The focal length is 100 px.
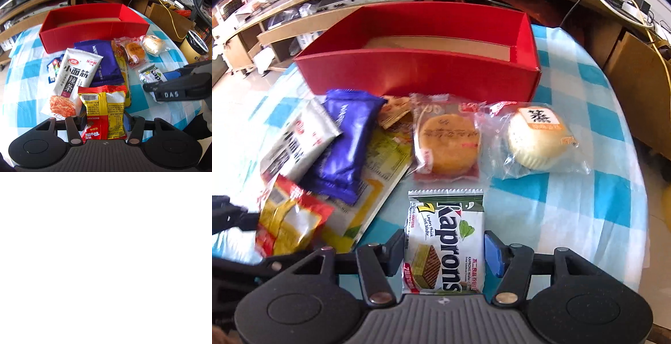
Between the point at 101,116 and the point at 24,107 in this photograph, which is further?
the point at 24,107

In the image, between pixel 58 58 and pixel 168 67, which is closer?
pixel 58 58

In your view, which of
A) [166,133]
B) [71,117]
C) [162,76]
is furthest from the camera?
[162,76]

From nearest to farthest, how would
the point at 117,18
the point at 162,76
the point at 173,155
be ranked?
the point at 173,155
the point at 162,76
the point at 117,18

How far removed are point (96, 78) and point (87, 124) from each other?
8.2 centimetres

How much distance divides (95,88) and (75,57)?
6.9 cm

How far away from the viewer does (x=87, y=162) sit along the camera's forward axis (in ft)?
0.14

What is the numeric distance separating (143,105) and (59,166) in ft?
0.58

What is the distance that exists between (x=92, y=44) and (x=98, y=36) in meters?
0.06

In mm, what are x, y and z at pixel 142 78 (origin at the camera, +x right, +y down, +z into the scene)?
(75, -23, 191)

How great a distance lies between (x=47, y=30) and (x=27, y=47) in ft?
0.45

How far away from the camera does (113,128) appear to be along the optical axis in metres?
0.13

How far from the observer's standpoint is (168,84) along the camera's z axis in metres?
0.10

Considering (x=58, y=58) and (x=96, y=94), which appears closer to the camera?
(x=96, y=94)

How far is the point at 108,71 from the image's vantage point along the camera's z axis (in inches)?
6.87

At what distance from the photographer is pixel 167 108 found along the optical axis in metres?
0.19

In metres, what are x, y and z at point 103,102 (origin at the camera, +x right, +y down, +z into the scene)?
(-0.002, 0.018, 0.132)

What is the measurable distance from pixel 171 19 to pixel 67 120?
70.3 cm

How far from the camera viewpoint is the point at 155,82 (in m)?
0.16

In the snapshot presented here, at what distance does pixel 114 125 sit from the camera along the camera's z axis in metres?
0.13

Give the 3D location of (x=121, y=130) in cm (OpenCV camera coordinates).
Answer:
(2.1, 5.7, 12.8)

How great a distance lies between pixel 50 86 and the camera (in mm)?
176

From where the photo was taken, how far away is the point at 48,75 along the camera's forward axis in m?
0.19
